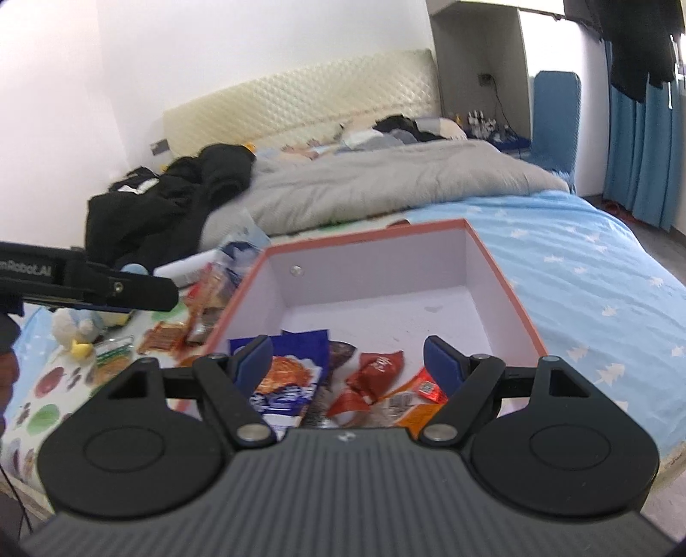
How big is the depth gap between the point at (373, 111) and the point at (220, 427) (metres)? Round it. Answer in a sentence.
Compared with the point at (220, 427), the point at (373, 111) is farther from the lens by 1.7m.

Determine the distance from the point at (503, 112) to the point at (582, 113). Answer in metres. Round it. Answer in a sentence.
The point at (503, 112) and the point at (582, 113) are 0.5m apart.

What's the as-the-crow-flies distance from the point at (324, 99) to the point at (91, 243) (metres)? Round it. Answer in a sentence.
The vector from the point at (324, 99) to the point at (91, 243) has a length of 1.5m.

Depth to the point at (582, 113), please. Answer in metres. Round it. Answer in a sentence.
In this image, the depth of the point at (582, 113) is roughly 1.4m.

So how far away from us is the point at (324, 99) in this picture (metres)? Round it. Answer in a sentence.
Seen from the camera, the point at (324, 99) lies at a depth of 1.7m.

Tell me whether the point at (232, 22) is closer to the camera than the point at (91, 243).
no

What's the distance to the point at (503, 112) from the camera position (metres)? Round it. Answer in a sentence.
The distance between the lens and the point at (503, 112) is 1.7m.

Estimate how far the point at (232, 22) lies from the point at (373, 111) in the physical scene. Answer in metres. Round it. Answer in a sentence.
The Euclidean distance from the point at (373, 111) to the point at (232, 22) measures 1.1m.

